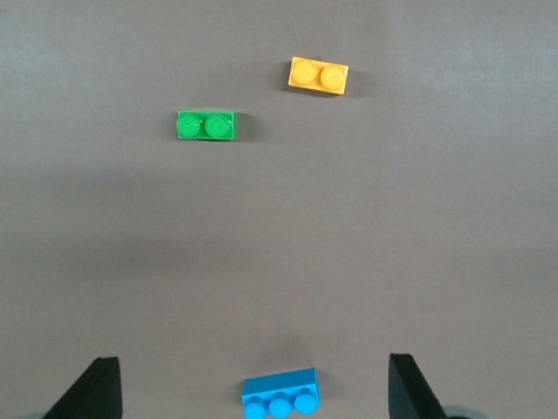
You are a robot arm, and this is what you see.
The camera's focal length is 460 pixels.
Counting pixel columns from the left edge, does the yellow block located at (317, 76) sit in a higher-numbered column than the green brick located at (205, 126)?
yes

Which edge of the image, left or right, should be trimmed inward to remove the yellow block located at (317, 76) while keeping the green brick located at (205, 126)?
right

